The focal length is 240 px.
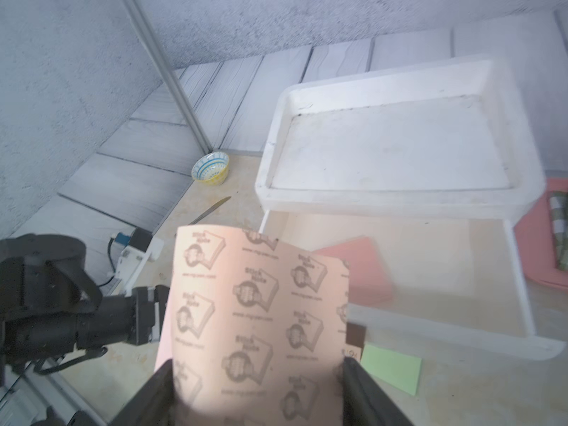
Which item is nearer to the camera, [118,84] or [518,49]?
[518,49]

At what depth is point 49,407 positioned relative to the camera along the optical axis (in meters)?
0.410

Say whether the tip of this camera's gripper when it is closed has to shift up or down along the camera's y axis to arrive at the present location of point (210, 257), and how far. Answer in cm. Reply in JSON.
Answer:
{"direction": "up", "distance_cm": 4.1}

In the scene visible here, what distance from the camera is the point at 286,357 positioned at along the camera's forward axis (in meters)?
0.073

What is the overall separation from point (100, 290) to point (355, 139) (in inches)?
13.98

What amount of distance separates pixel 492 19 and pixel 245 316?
796mm

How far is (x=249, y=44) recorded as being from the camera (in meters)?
0.795

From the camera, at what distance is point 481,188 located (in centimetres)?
24.3

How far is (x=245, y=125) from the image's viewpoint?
0.769m

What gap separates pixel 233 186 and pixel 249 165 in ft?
0.267

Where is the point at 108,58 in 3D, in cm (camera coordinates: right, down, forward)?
(-54.1, -44.1, 69.9)

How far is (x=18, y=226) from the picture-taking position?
0.559 m

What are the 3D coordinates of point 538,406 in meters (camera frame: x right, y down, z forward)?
(0.319, 0.228, 0.325)

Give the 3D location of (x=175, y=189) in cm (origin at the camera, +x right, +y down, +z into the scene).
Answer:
(-33.7, -6.8, 71.2)

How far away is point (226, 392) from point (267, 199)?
0.772ft

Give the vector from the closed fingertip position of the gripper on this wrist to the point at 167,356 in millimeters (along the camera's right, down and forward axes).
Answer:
(-45, 6, 8)

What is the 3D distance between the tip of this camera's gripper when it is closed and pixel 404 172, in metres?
0.243

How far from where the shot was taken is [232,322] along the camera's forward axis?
6.8 cm

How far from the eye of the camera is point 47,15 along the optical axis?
1.808ft

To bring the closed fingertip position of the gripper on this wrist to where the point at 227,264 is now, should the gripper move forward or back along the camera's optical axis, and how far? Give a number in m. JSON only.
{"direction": "back", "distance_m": 0.021}

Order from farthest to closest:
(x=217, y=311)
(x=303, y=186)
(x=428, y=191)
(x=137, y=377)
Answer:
(x=137, y=377) > (x=303, y=186) > (x=428, y=191) > (x=217, y=311)

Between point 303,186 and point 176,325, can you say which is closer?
point 176,325

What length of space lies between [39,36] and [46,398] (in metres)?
0.770

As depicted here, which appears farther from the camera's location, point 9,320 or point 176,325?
point 9,320

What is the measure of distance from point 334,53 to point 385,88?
18.12 inches

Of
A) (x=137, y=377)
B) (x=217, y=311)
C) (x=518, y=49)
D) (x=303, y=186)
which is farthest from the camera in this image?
(x=518, y=49)

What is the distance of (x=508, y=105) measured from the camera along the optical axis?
0.260 metres
